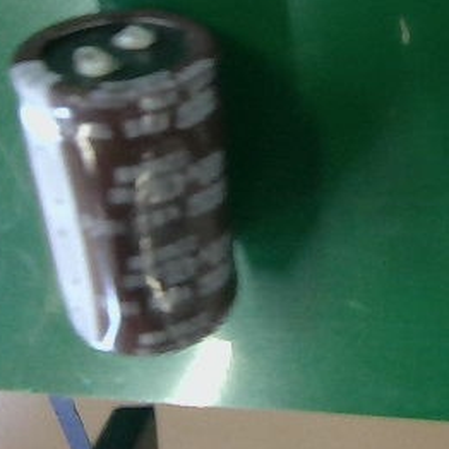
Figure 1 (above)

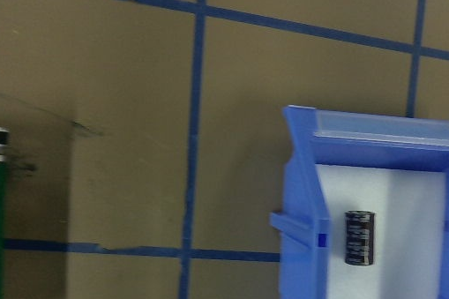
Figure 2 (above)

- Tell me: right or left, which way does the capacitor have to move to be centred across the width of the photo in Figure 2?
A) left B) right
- A
